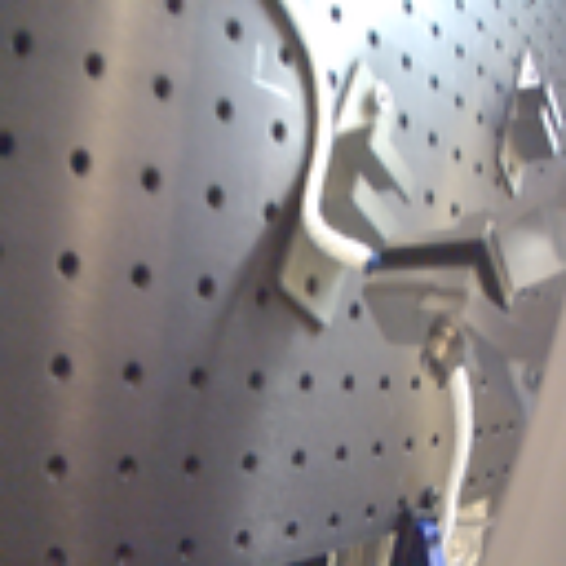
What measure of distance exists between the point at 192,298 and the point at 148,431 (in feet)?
0.124

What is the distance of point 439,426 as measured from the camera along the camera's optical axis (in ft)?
0.820

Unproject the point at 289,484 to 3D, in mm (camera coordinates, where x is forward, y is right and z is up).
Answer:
(187, 1, -62)

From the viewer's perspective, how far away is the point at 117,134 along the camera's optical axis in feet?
0.460

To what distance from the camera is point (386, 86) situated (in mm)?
214

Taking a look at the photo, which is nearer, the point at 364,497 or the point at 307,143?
the point at 307,143

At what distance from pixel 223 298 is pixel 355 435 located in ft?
0.278

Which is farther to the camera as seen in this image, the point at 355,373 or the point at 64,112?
the point at 355,373

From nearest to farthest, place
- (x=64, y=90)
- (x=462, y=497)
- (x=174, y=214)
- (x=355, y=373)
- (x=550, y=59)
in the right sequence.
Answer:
(x=64, y=90)
(x=174, y=214)
(x=355, y=373)
(x=462, y=497)
(x=550, y=59)

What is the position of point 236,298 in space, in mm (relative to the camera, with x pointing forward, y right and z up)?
(169, -18, -3)

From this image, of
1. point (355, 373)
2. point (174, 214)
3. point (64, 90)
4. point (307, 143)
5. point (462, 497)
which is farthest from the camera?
point (462, 497)

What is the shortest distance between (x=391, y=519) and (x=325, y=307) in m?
0.101

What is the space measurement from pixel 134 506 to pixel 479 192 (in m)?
0.231

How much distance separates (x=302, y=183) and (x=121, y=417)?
0.097 meters

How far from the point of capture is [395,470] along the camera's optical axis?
22.8cm

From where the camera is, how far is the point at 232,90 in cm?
16.4

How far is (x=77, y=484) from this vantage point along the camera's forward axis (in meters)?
0.136

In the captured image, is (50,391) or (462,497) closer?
(50,391)

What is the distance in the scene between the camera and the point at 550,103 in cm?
27.4

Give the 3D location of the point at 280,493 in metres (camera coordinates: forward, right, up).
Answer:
(0.185, -0.003, -0.064)

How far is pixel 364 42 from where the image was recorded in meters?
0.204

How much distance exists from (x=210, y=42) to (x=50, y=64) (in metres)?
0.058

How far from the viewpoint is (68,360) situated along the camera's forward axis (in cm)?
13.6
